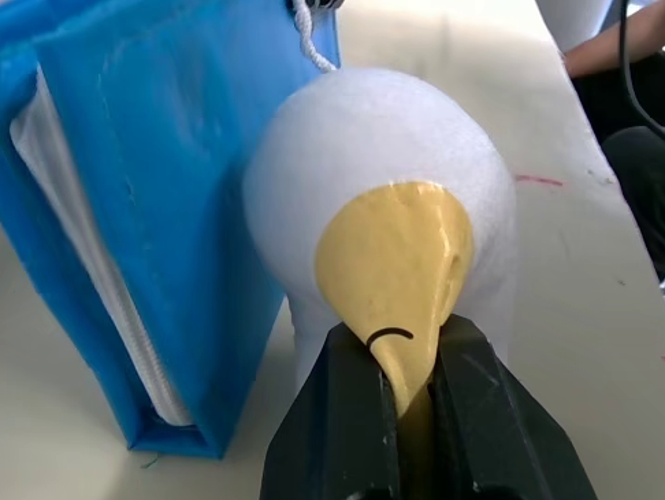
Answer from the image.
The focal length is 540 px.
Identify the one closer to the camera: the surface at (266,213) or the surface at (4,110).
Going with the surface at (4,110).
Please determine how far apart the surface at (107,432) and the surface at (205,418) are.
My estimate is 2.6 centimetres.
What's the z-distance of the surface at (205,418) from the camera?
The camera is 10.2 centimetres from the surface at (205,418).
Which is closest to the camera between the surface at (579,229) and the surface at (107,432)?
The surface at (107,432) is closest.
